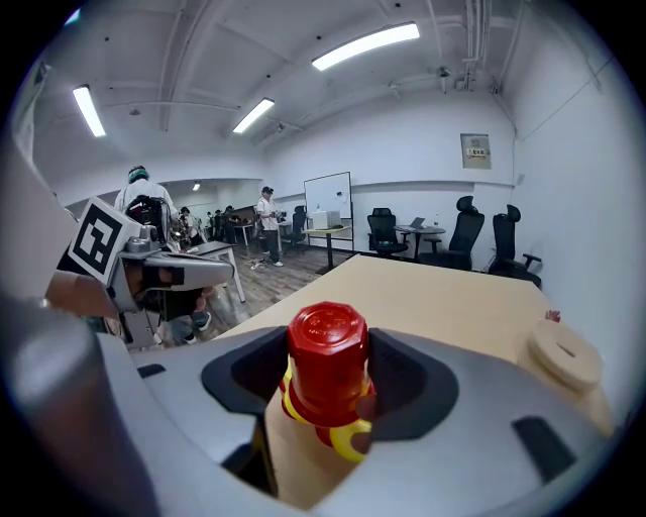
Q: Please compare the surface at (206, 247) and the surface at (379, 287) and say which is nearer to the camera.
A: surface at (379, 287)
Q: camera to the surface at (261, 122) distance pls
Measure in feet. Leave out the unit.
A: 9.2
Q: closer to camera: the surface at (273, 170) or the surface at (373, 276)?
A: surface at (373, 276)
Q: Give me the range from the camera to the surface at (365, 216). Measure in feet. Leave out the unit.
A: 9.6
